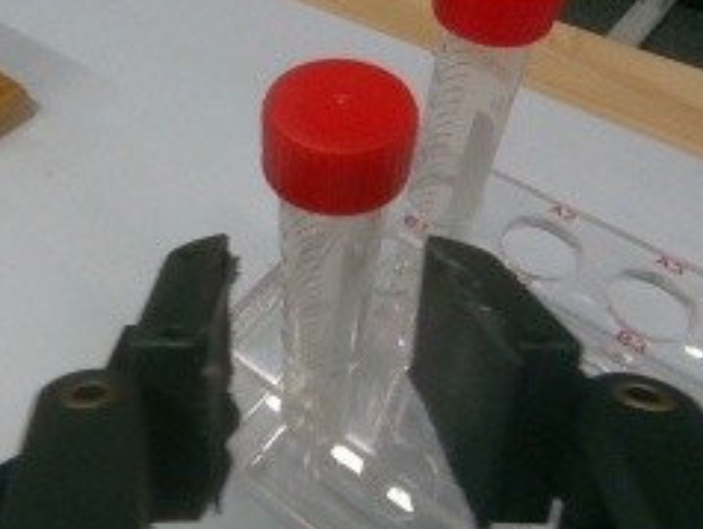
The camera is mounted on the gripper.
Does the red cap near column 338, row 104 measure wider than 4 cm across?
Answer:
No.
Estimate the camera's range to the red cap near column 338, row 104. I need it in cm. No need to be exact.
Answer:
8
